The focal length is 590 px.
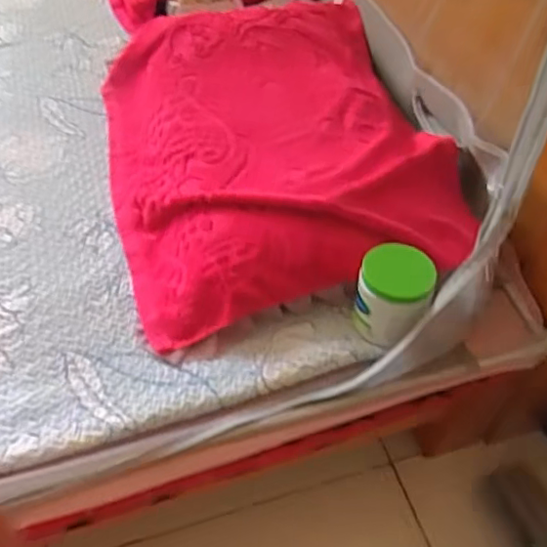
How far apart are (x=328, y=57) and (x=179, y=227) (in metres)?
0.43

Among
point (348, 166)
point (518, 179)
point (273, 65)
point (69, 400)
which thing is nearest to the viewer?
point (518, 179)

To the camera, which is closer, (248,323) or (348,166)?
(248,323)

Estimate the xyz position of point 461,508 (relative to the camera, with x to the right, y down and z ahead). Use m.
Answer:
(0.305, 0.382, 1.008)

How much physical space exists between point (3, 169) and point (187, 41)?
40.1cm

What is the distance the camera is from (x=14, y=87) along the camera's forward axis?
3.653 feet

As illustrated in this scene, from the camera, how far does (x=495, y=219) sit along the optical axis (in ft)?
2.24

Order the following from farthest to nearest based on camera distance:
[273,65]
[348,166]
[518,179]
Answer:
[273,65] → [348,166] → [518,179]

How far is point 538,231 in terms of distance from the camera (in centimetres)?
79.0

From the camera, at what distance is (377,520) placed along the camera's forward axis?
1034 millimetres

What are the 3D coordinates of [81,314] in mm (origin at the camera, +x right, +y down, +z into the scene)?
(-267, 56, 816)

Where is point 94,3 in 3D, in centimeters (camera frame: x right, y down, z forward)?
(-41.9, -63.1, 133.9)

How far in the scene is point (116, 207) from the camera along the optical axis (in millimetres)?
954

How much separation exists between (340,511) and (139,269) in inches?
21.53

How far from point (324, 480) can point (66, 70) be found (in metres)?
0.92

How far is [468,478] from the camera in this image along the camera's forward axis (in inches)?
40.24

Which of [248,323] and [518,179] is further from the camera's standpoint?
[248,323]

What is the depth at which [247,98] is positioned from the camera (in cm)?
98.6

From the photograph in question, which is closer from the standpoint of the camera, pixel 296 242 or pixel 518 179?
pixel 518 179

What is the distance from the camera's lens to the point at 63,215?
934 mm

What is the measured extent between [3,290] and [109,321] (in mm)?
170

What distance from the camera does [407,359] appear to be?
745mm

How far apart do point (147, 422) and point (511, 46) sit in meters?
0.62
